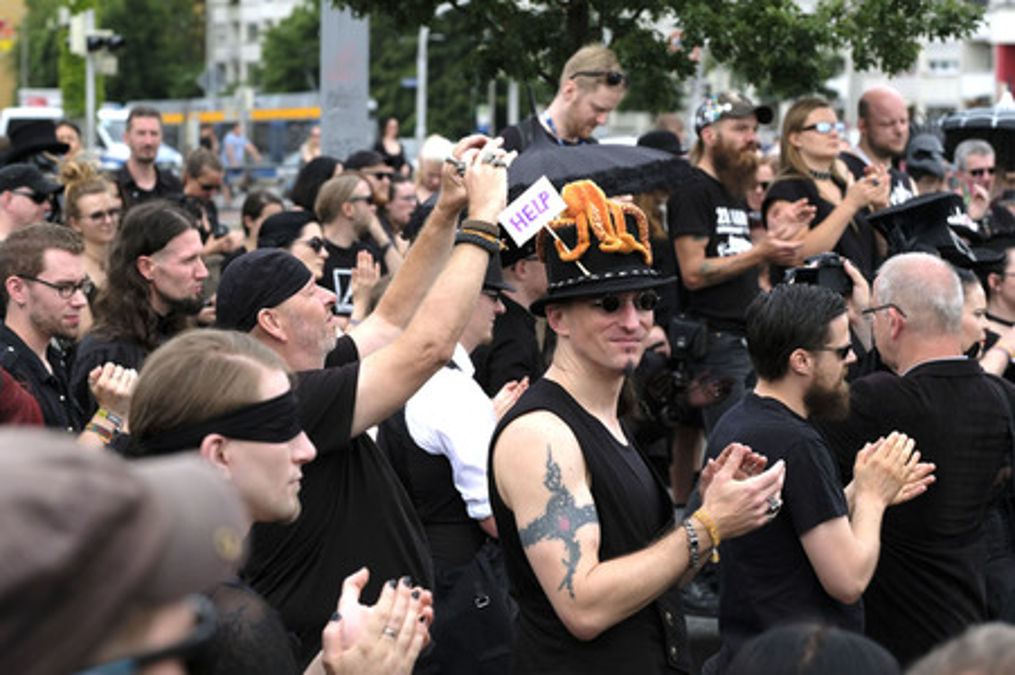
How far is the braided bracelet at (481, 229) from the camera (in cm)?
720.0
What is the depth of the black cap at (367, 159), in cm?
1670.0
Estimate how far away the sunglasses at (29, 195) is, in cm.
1350.0
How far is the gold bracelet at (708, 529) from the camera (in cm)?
655.0
